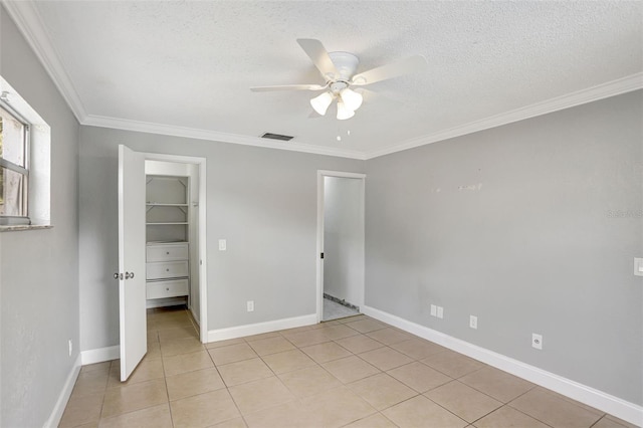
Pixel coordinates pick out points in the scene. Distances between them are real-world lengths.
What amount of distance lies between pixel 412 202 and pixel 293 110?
6.43ft

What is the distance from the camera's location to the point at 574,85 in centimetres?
231

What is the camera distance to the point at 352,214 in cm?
501

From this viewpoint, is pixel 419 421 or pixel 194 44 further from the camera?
pixel 419 421

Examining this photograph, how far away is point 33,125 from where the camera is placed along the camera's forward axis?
1948mm

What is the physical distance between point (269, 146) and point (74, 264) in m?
2.32

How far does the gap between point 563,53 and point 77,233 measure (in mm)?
4046

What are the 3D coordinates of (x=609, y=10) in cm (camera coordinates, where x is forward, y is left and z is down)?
(148, -134, -95)

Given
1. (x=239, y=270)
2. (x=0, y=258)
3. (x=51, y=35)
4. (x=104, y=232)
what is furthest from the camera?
(x=239, y=270)

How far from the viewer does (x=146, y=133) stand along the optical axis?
333 cm

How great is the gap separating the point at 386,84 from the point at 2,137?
2257mm

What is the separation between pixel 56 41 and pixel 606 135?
3646 millimetres

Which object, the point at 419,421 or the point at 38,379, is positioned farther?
the point at 419,421

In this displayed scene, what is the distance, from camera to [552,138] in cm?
266

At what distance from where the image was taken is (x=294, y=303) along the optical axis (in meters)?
4.19

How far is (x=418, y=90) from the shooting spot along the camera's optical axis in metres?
2.41

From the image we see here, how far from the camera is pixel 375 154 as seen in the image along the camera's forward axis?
178 inches

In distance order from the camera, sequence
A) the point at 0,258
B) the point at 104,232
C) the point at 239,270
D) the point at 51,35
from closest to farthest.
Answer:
the point at 0,258
the point at 51,35
the point at 104,232
the point at 239,270

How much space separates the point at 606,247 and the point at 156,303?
219 inches

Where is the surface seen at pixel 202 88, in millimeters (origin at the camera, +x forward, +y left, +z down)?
(2377, 891, -936)

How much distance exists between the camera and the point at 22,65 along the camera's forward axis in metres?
1.55

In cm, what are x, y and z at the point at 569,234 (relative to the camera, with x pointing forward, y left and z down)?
(256, -199, 17)

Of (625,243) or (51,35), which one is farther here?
(625,243)
